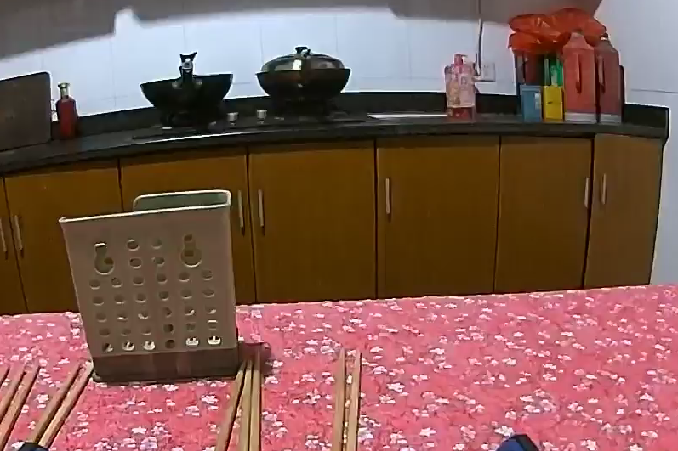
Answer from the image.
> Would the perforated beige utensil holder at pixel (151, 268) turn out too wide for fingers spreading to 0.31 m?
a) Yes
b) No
b
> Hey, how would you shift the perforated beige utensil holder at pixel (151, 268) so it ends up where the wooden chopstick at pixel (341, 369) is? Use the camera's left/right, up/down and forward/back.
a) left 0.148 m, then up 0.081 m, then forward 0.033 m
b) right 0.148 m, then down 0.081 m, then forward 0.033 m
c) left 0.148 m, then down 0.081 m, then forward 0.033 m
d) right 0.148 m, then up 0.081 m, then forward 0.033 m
b
